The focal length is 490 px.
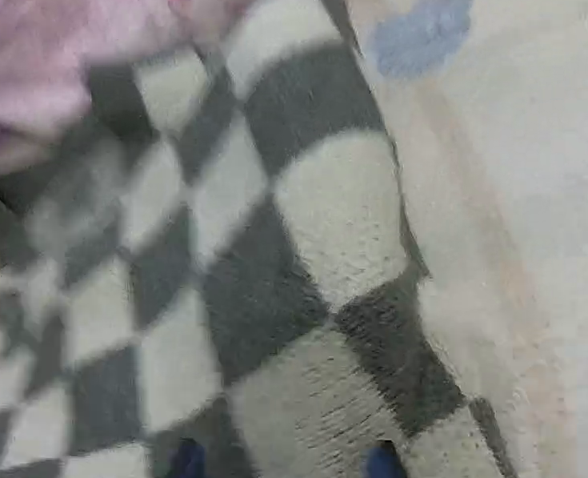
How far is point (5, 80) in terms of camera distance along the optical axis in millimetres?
441

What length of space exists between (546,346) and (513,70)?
122mm

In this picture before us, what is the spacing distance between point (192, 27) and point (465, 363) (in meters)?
0.258

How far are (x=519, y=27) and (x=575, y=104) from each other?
55 mm

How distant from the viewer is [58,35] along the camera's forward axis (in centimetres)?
40.8

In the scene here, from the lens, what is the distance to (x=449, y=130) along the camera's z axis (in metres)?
0.202

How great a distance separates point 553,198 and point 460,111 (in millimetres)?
59

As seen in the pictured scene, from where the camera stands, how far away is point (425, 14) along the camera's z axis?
0.785ft

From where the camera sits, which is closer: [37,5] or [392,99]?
[392,99]

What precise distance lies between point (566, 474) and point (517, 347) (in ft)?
0.150

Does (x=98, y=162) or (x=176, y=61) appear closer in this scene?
(x=176, y=61)

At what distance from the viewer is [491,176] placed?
18.3cm

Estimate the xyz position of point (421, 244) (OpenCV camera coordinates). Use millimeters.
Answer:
(49, 1, 187)

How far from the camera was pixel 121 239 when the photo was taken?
11.31 inches

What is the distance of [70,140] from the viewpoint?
14.96 inches

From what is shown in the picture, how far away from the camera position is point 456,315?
167mm

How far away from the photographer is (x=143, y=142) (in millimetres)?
310

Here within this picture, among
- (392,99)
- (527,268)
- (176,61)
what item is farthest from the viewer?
(176,61)

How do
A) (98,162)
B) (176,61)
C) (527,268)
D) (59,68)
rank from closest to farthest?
(527,268)
(176,61)
(98,162)
(59,68)

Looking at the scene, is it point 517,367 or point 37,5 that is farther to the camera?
point 37,5

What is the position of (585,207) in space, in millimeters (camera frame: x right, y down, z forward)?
(105, -15, 157)

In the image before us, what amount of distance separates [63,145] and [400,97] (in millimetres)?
290

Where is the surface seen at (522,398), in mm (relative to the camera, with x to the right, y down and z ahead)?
(75, 49, 142)
